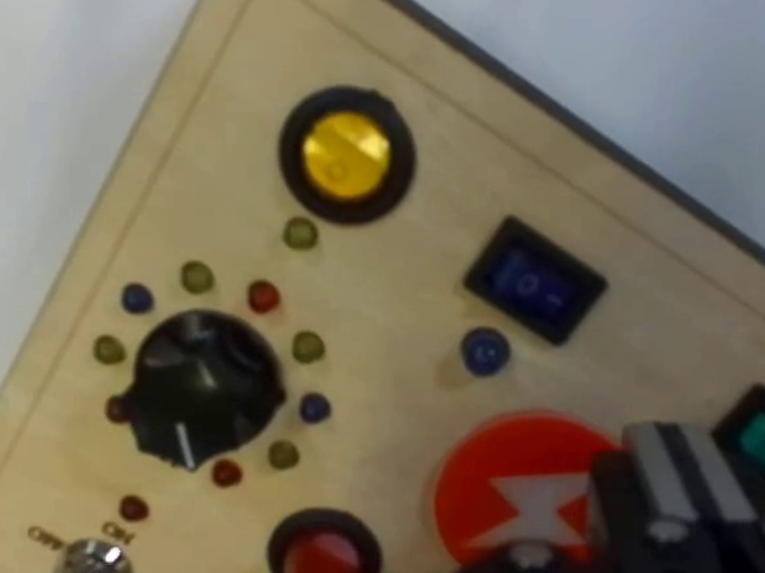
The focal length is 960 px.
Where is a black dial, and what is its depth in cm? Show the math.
Position in the image: (205, 385)
Edges: (165, 461), (239, 322)
Apparent size = sqrt((239 - 165)^2 + (461 - 322)^2) = 157 px
Physical size ≈ 2.8 cm
Distance = focal length * physical size / apparent size = 960 * 2.8 / 157 = 17.1 cm
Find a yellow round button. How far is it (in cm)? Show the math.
Position in the image: (346, 155)
Edges: (346, 111), (346, 201)
Apparent size = 201 - 111 = 90 px
Physical size ≈ 1.4 cm
Distance = focal length * physical size / apparent size = 960 * 1.4 / 90 = 14.9 cm
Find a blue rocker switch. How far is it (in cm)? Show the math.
Position in the image: (538, 282)
Edges: (485, 248), (584, 317)
Apparent size = sqrt((584 - 485)^2 + (317 - 248)^2) = 121 px
Physical size ≈ 2.1 cm
Distance = focal length * physical size / apparent size = 960 * 2.1 / 121 = 16.7 cm
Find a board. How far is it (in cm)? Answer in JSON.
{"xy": [407, 293], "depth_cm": 16.6}
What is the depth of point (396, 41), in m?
0.151
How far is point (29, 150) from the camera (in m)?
0.190
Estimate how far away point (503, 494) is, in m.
0.178
